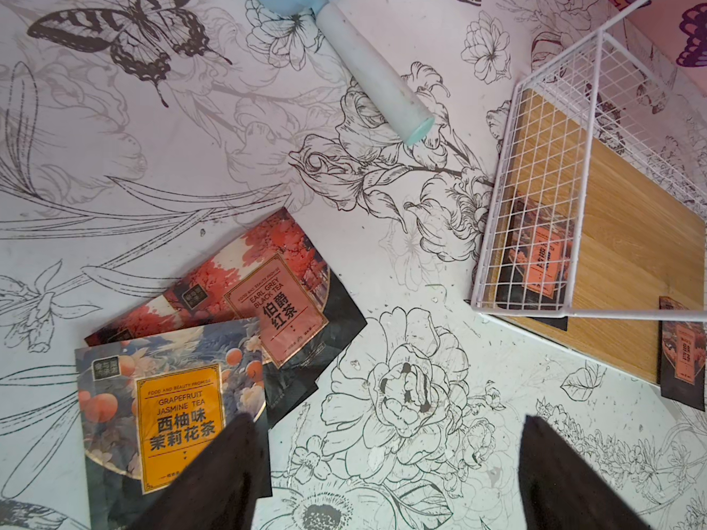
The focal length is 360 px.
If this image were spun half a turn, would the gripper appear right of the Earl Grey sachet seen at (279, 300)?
No.
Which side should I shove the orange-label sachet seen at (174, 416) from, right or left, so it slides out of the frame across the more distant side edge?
Left.
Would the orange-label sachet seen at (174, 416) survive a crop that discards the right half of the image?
Yes.
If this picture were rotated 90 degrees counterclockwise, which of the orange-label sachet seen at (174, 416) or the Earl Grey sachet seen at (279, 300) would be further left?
The Earl Grey sachet.
